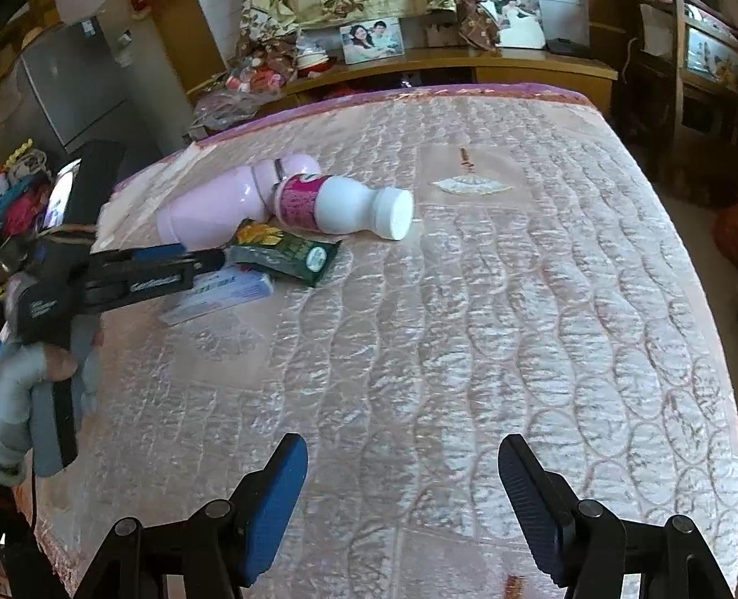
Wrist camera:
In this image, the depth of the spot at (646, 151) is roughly 93.1 centimetres.
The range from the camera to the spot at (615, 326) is 16.7 centimetres.
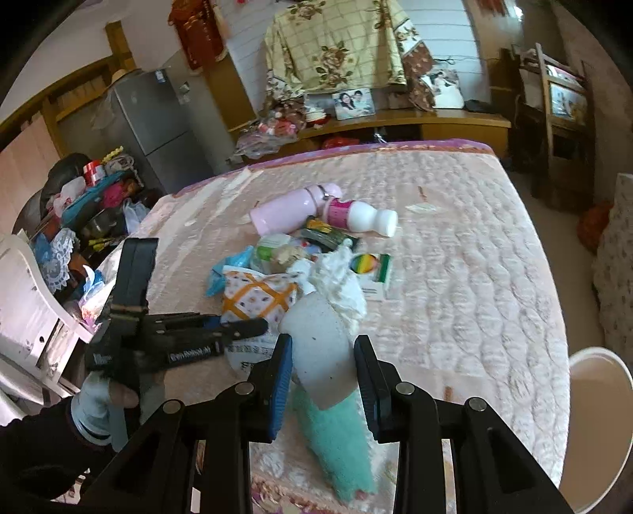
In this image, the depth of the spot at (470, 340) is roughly 20.4 centimetres.
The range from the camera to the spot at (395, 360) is 22.0 centimetres.
